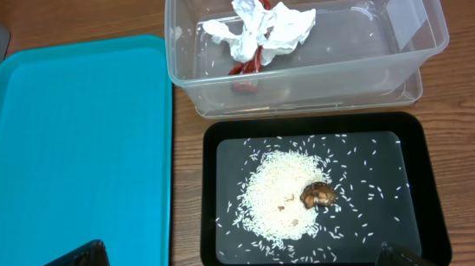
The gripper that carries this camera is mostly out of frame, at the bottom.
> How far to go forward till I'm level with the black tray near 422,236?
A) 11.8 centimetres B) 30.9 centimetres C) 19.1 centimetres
C
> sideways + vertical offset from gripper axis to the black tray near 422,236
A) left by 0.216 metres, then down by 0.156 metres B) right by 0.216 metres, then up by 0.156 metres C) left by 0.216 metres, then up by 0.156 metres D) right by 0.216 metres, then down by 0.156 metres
D
